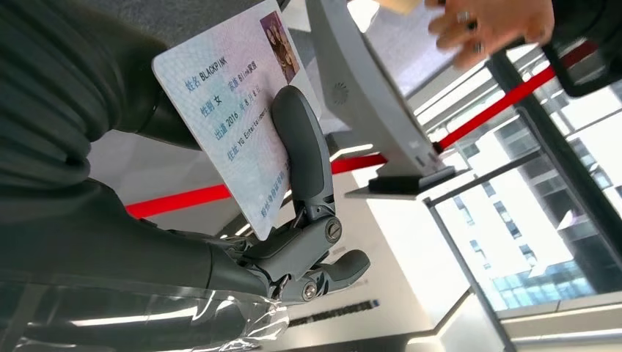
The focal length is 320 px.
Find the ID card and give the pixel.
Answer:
(235,117)

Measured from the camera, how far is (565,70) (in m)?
0.842
